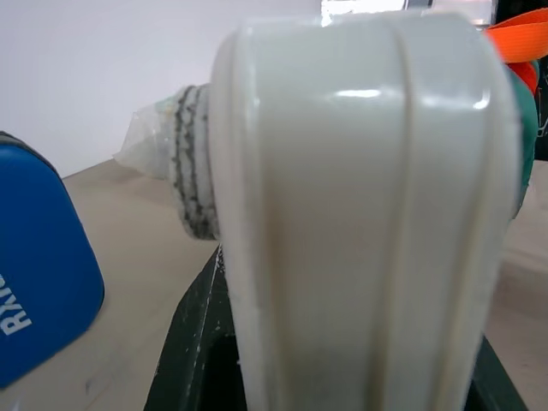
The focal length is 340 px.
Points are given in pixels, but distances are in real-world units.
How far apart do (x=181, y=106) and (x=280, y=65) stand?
0.019 metres

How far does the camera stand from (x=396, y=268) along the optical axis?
59mm

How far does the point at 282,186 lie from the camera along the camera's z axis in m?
0.055

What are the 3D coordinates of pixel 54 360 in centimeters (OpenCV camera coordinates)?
(-19.5, 13.7, 29.6)

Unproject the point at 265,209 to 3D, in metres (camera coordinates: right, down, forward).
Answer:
(-0.001, 0.000, 0.056)

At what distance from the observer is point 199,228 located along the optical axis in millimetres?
62

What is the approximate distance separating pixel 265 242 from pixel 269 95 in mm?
24

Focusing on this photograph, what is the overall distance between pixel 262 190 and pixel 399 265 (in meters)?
0.027

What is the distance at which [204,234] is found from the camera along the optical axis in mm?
62

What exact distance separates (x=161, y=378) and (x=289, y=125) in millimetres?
48

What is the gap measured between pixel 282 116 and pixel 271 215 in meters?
0.016

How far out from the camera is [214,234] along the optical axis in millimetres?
62

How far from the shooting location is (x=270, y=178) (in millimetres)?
54

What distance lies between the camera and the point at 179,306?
6.9 centimetres

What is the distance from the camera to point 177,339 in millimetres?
63

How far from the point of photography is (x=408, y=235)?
0.186ft

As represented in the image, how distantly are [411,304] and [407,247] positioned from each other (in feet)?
0.036

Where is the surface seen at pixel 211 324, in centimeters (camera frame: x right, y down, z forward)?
(-1.2, 2.2, 6.4)
